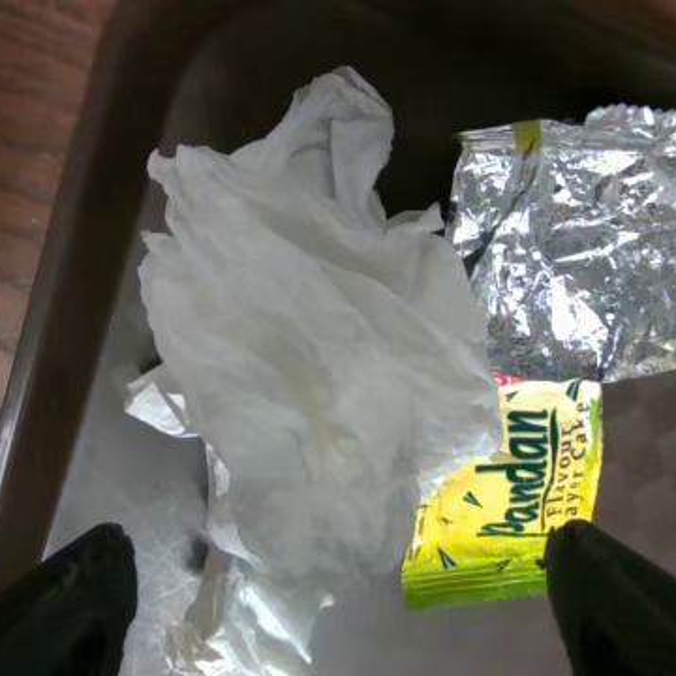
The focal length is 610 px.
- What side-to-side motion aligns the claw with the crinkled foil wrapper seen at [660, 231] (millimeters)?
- Approximately 74 millimeters right.
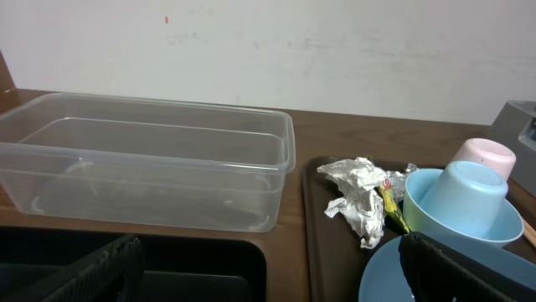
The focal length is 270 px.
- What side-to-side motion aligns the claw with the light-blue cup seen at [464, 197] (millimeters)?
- Approximately 199 millimeters right.
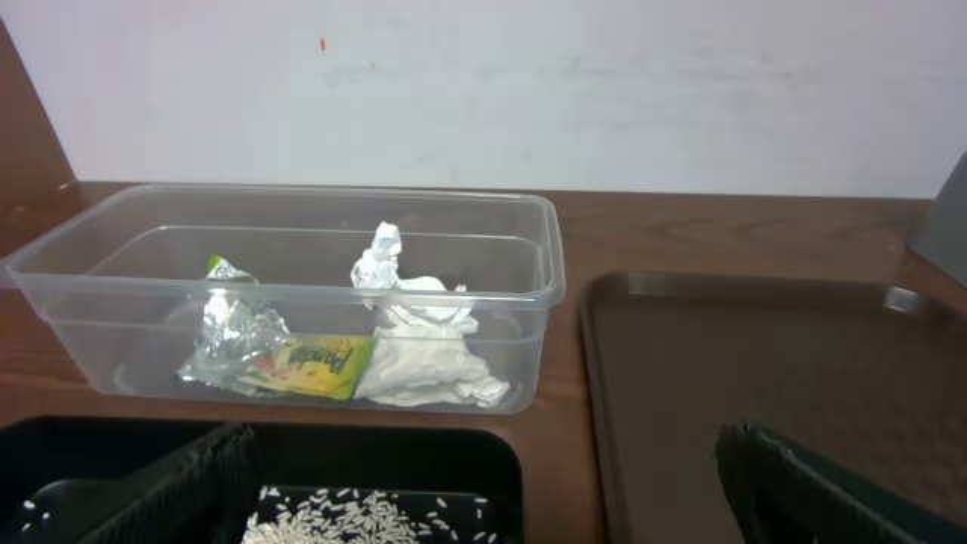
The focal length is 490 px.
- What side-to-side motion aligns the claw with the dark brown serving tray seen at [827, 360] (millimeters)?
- Approximately 248 millimeters right.
